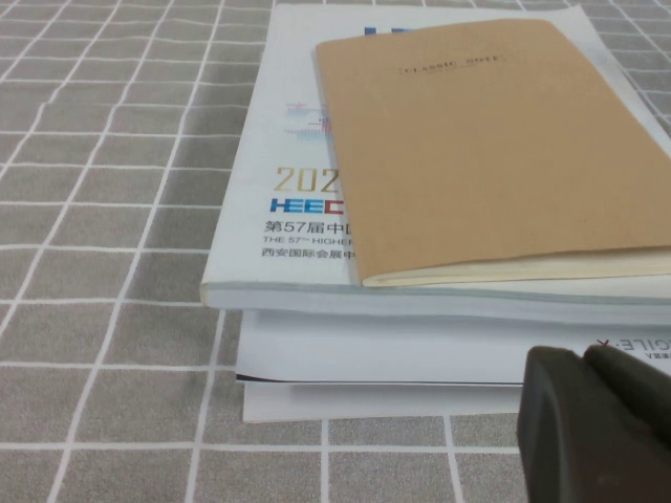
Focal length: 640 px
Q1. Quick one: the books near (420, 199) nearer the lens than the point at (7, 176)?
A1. Yes

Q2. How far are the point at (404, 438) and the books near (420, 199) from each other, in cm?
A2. approx 10.0 cm

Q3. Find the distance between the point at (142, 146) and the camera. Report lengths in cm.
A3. 40.5 cm or so.

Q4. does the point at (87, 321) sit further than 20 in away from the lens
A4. No

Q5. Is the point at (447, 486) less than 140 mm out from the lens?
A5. No

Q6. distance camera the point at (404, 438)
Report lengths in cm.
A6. Depth: 24.5 cm.

